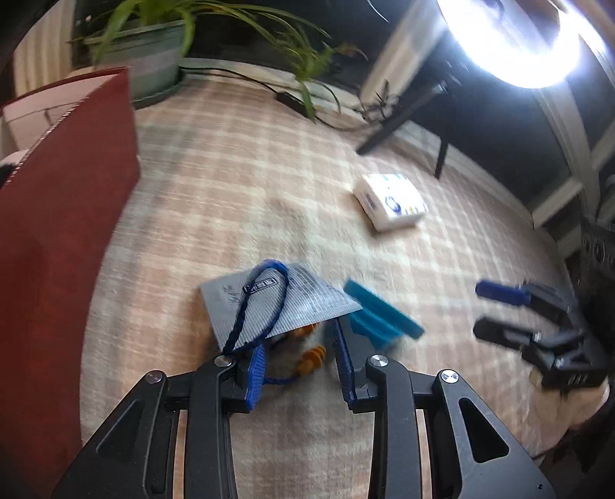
Could you tell me how far apart the grey printed packet at 273,301 and the spot at pixel 231,215 really are, in cm? Tell me briefly.
Just about 9.0 cm.
distance the spot at pixel 300,180 and the spot at pixel 288,294
(in cm) Tell me briefly.
Around 13.7 cm, point to point.
Is the gap between the camera and the grey printed packet at 273,301 smaller than 5 cm?
no
Which of the spot at pixel 208,230 or the spot at pixel 300,180 is the shorter distance from the camera? Tell me briefly.
Looks like the spot at pixel 208,230.
